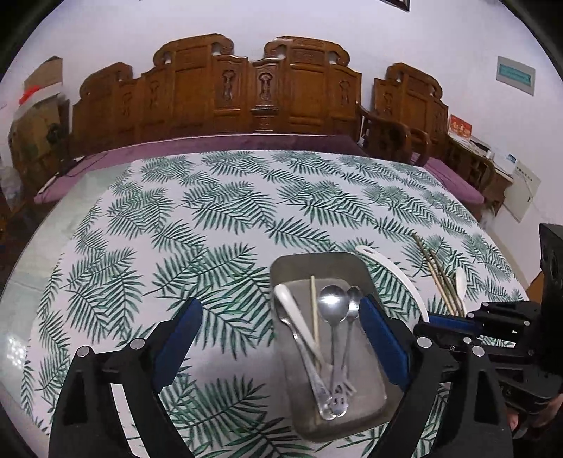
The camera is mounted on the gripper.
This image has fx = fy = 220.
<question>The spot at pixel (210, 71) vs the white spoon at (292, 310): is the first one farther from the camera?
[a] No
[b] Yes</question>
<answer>[b]</answer>
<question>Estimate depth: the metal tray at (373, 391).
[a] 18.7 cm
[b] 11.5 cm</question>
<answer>[a]</answer>
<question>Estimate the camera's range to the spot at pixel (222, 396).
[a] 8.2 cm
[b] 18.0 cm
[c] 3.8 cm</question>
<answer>[b]</answer>
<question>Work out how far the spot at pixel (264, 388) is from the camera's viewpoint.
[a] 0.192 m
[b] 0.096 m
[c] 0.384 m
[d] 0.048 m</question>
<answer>[a]</answer>
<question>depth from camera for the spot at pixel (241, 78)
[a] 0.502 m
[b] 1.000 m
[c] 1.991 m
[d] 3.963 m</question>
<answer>[b]</answer>
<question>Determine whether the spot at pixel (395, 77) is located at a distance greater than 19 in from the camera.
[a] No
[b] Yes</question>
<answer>[b]</answer>
